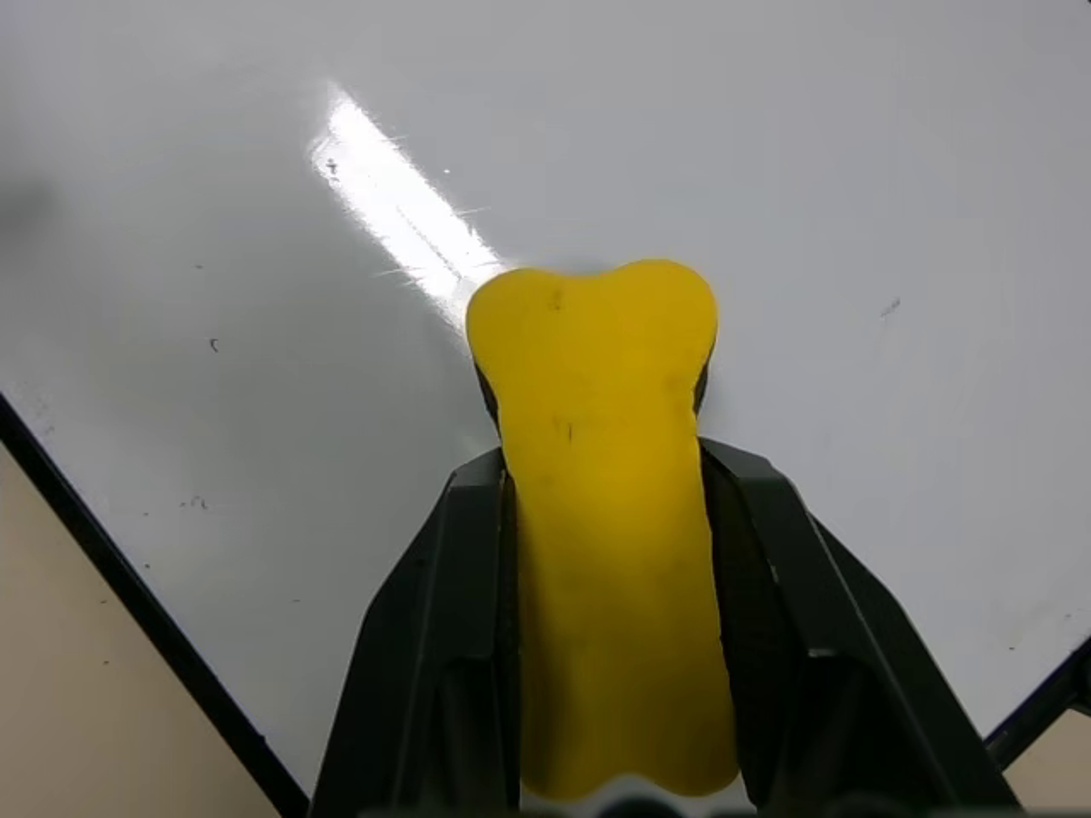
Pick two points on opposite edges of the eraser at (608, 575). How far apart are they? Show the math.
Actual size: about 6.3 cm
Edges: (589, 275), (621, 774)
Size in the image = sqrt((621 - 589)^2 + (774 - 275)^2) = 500 px
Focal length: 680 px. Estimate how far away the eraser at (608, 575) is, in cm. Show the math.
Distance from the camera = focal length * actual size / size in the image = 680 * 6.3 / 500 = 8.6 cm
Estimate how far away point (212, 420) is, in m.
0.114
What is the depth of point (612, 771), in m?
0.076
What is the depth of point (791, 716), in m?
0.064
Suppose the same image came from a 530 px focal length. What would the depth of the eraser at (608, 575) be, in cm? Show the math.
Distance from the camera = focal length * actual size / size in the image = 530 * 6.3 / 500 = 6.7 cm
